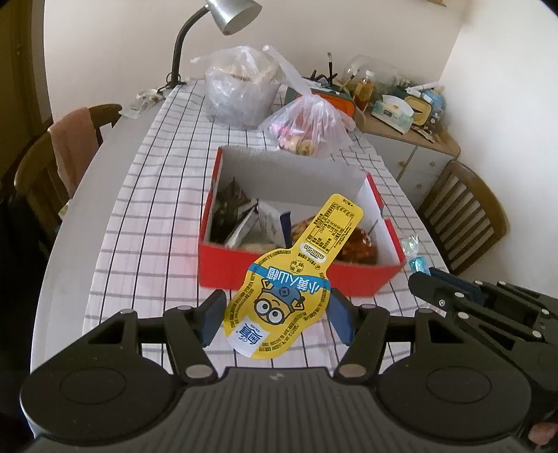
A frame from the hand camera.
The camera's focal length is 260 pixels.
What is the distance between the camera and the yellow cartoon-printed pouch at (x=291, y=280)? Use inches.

5.5 inches

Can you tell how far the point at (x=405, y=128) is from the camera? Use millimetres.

870 millimetres

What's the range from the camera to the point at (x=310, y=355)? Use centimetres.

31.8 centimetres

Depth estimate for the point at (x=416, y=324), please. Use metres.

0.079 metres

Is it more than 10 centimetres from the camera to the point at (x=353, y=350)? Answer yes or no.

no

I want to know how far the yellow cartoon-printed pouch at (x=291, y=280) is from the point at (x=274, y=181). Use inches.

13.5 inches

